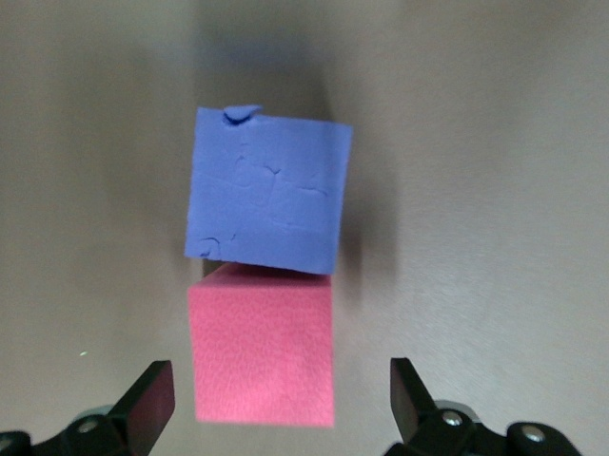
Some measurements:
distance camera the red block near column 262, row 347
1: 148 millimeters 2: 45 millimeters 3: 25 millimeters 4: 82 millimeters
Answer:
1
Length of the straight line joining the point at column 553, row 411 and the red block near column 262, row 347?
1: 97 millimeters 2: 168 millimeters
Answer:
2
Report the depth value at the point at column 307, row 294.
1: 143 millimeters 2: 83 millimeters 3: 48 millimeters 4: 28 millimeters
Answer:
1
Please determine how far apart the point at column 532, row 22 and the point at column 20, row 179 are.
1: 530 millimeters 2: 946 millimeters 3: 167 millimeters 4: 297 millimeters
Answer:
4
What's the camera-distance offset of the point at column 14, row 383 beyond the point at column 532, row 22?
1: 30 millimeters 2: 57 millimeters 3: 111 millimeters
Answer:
2
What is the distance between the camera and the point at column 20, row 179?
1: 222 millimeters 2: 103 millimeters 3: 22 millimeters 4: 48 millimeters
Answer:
1
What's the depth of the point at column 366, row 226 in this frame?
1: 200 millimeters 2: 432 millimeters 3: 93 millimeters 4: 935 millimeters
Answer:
1
